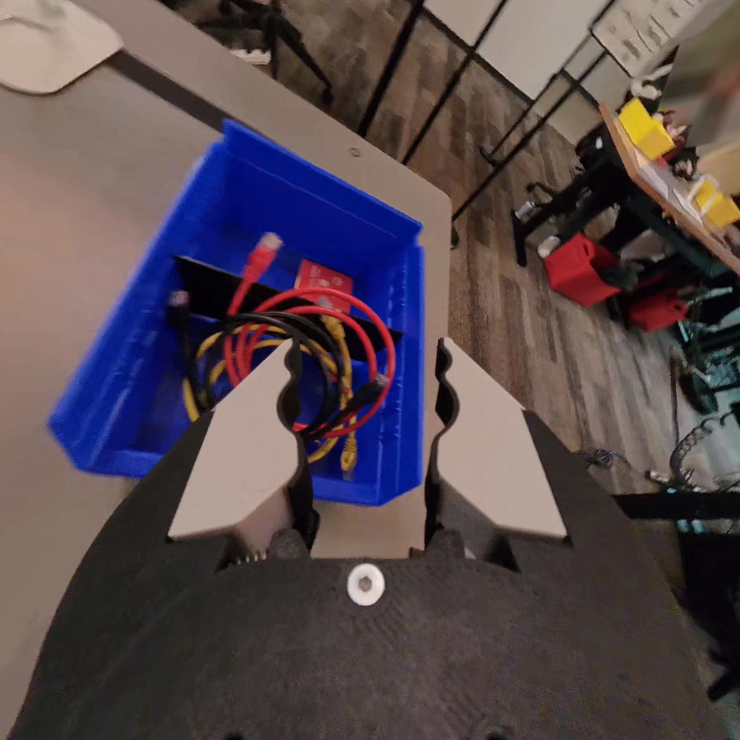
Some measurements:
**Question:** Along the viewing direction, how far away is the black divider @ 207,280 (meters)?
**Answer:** Estimated at 0.25 m.

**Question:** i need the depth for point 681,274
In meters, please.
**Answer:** I'd say 2.33 m.

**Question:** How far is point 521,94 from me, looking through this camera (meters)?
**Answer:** Maybe 3.66 m.

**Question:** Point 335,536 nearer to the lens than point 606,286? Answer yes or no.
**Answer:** Yes

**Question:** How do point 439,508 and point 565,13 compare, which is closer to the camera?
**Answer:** It's point 439,508.

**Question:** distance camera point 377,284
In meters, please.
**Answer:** 0.39 m, roughly.

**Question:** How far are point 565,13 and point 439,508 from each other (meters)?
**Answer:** About 4.93 m apart.

